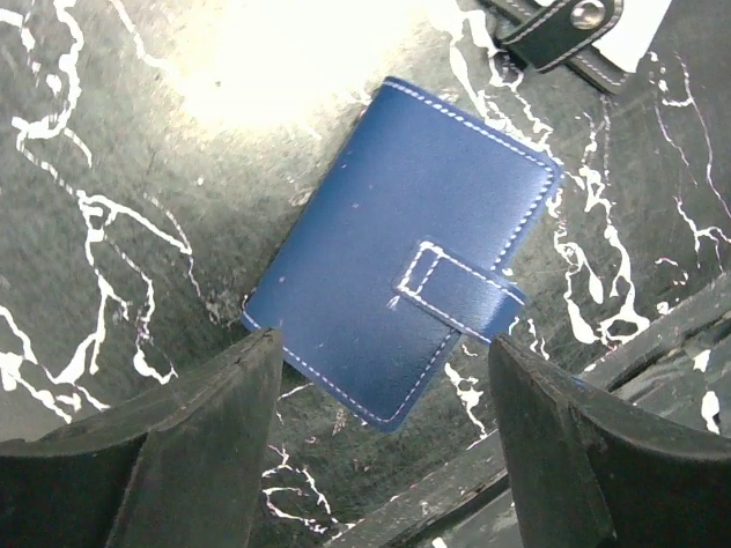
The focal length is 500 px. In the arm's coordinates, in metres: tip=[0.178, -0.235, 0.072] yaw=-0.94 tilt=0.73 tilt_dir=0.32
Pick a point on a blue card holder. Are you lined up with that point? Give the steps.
Blue card holder: pixel (384, 284)
Spot straight below the gripper: (370, 325)
Error right in the picture ≈ 0.005 m
Error up in the picture ≈ 0.014 m
Picture right, in the arm's axes = (cos(yaw), sin(yaw)) = (cos(-0.94), sin(-0.94)) = (0.590, -0.808)
Picture up, in the arm's axes = (-sin(yaw), cos(yaw)) = (0.808, 0.590)
Move = error right × picture right + error up × picture up = 0.005 × (0.590, -0.808) + 0.014 × (0.808, 0.590) = (0.014, 0.004) m
Target = tip + move = (0.178, -0.235) + (0.014, 0.004) = (0.192, -0.231) m
Length of the move = √(0.014² + 0.004²) = 0.015 m
Lined up (within 0.02 m)? 0.015 < 0.02, so yes
